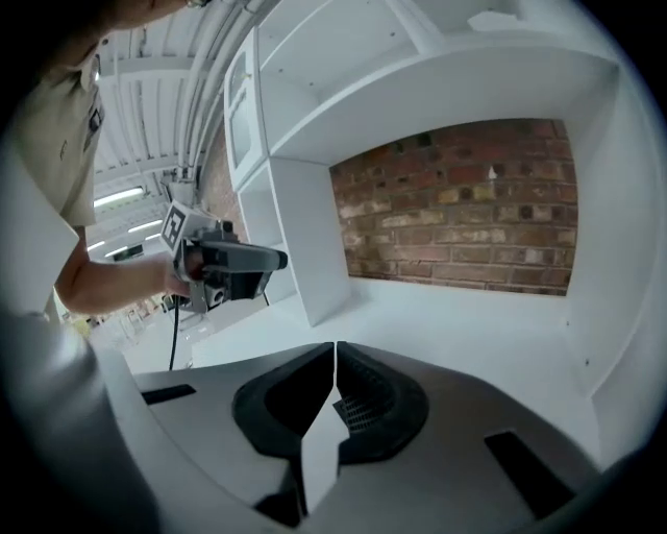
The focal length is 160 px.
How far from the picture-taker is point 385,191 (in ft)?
1.601

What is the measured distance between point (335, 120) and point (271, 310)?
665 millimetres

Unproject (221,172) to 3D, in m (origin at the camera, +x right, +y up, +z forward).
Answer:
(-1.334, 1.100, 1.421)

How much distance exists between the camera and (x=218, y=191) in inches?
65.25

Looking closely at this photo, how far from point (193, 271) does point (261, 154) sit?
0.330 m

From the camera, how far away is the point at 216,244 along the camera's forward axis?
15.3 centimetres

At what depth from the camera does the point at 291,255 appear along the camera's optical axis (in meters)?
0.404

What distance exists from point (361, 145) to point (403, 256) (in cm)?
37.7

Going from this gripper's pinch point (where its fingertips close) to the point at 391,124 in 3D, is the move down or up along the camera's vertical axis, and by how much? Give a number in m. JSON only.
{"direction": "up", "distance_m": 0.369}

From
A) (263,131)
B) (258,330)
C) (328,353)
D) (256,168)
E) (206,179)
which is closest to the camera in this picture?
(328,353)

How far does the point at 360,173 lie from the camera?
518 millimetres

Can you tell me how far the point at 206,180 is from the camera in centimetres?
198.3

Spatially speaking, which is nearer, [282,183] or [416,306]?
[282,183]

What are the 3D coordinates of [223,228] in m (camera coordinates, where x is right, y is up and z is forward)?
(-0.171, 0.058, 0.205)

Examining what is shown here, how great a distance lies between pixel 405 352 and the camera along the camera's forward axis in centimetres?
31.2

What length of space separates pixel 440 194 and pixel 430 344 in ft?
1.341

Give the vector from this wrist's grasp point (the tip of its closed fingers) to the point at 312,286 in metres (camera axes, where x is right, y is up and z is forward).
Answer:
(-0.066, -0.004, 0.358)

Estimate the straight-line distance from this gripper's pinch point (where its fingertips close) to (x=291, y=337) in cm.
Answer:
39.7

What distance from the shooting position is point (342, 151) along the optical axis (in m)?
0.398

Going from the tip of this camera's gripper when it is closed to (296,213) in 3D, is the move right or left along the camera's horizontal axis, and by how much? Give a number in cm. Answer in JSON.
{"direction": "left", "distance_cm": 10.2}

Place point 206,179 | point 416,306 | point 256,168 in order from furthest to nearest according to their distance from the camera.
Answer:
1. point 206,179
2. point 416,306
3. point 256,168

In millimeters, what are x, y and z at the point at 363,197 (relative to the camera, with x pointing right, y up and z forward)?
(99, 256, 546)

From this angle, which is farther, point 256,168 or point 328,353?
point 256,168

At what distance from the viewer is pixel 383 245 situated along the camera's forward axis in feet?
1.853

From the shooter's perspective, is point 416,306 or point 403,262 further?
point 403,262

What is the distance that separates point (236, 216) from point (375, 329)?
5.587ft

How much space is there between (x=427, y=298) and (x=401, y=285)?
0.298ft
